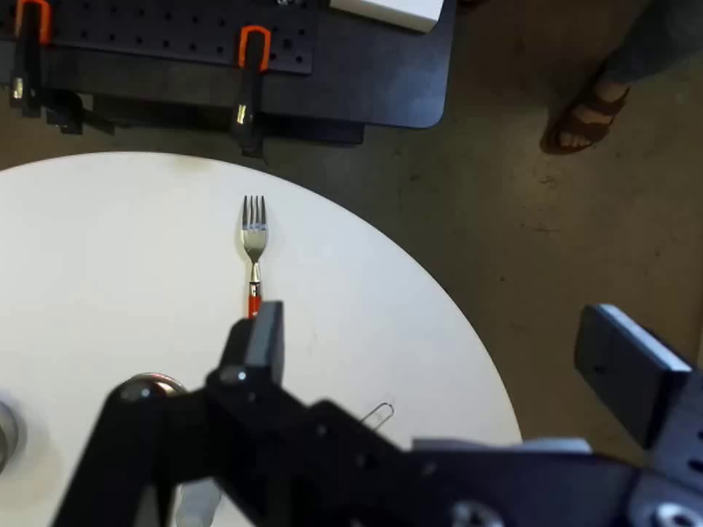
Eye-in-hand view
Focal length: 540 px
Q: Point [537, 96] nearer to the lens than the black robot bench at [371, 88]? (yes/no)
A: No
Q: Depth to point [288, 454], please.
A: 0.09 m.
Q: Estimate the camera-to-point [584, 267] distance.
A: About 1.41 m.
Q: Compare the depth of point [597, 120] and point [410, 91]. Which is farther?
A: Point [597, 120] is further.
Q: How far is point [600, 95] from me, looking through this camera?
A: Estimated at 1.26 m.
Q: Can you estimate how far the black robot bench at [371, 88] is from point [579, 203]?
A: Best guess: 0.99 m.
